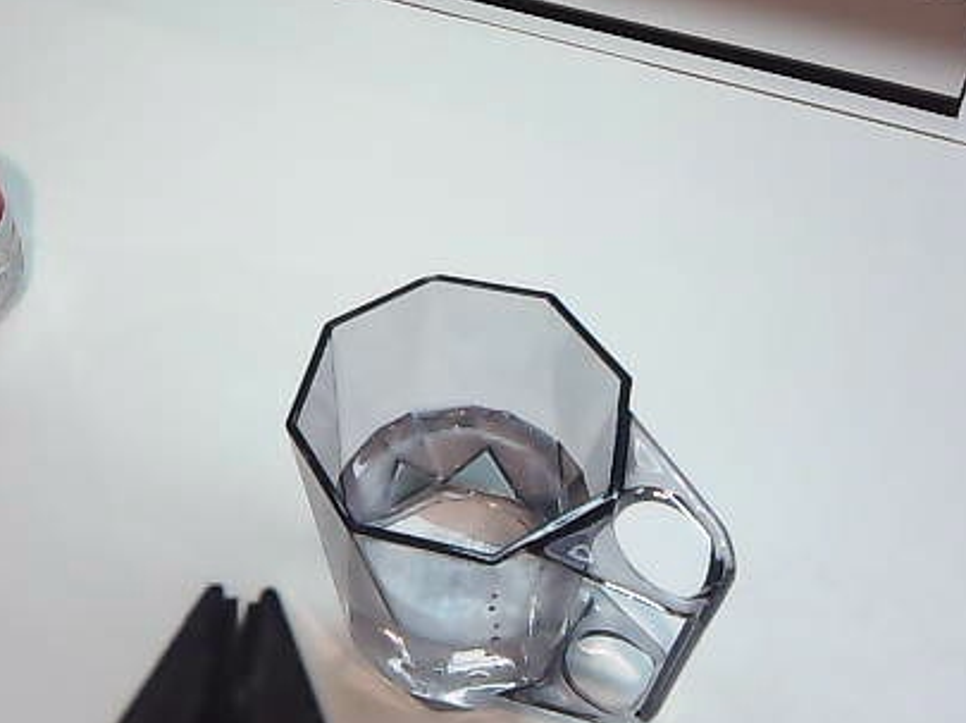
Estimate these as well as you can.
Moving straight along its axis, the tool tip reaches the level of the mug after 18 centimetres.
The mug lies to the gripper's right.
